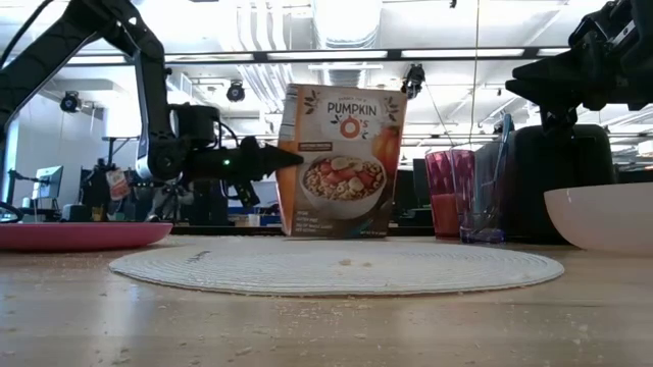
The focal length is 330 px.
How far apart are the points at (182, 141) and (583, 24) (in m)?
0.569
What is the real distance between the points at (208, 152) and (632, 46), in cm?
56.7
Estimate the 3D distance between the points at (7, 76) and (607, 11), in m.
0.709
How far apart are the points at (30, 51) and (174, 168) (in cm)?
22.6
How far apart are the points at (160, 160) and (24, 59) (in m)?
0.199
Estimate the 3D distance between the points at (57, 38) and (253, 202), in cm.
35.5
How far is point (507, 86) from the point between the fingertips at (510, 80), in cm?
1.0
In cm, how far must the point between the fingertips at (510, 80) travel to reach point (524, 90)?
2.3
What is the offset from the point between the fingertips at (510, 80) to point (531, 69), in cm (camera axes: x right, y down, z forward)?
1.3, -0.6, -1.9
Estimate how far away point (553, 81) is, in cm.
36.1
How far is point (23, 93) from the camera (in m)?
0.420
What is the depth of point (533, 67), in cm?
37.3
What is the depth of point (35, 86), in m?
0.429
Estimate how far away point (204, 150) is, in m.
0.580
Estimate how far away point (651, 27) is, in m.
0.288
